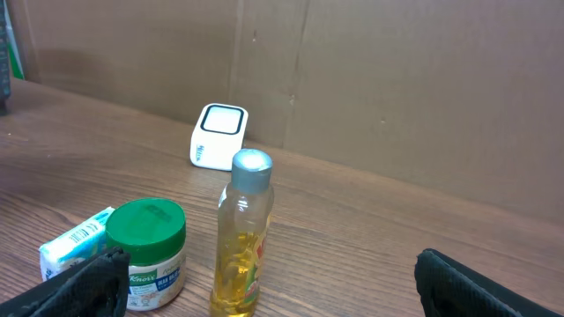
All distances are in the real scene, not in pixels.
The spot at pixel (x=116, y=133) and the spot at pixel (x=87, y=114) are 5.4 inches apart.
The spot at pixel (x=339, y=220) and the spot at pixel (x=451, y=267) are 14.6 inches apart.
The spot at pixel (x=190, y=17) and the spot at pixel (x=461, y=56) are 21.4 inches apart.
The spot at pixel (x=116, y=133) lies at roughly 23.4 inches from the camera.
The range from the camera to the spot at pixel (x=451, y=267) is 3.0 inches.
The image puts the spot at pixel (x=339, y=220) at a depth of 17.3 inches.
